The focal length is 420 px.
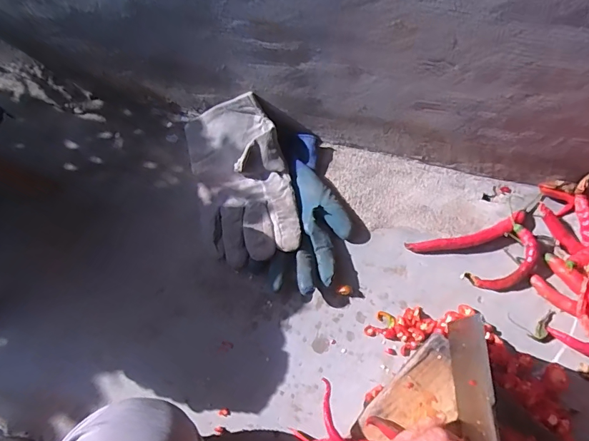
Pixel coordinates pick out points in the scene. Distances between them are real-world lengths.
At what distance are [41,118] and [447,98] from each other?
606mm

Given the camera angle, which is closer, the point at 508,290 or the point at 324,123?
the point at 508,290

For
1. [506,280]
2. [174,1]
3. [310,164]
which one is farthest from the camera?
[310,164]

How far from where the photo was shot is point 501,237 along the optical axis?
0.528m

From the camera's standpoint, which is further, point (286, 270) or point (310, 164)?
point (310, 164)

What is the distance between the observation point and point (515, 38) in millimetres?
388

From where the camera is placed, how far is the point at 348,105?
0.526 m

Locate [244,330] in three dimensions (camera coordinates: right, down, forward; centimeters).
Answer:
(-6.0, 13.0, 49.6)

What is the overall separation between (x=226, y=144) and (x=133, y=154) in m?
0.149

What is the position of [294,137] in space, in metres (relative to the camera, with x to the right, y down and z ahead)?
(-0.001, -0.113, 0.569)

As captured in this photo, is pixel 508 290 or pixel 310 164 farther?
pixel 310 164

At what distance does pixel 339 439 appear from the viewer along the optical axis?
412 mm

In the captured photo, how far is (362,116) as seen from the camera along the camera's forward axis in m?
0.536

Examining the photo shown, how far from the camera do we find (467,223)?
0.547 meters

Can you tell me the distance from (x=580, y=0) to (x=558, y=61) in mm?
60

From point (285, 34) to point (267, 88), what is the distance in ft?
0.298

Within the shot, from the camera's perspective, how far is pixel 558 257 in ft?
1.667

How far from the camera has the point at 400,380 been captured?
0.449m

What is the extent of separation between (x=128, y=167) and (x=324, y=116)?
0.962 ft

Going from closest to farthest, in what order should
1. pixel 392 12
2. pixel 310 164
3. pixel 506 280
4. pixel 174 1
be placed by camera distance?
pixel 392 12
pixel 174 1
pixel 506 280
pixel 310 164

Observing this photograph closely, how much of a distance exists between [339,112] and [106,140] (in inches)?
13.83

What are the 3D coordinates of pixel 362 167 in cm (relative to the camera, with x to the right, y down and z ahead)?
(9.2, -7.3, 58.0)

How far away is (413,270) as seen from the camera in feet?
1.723
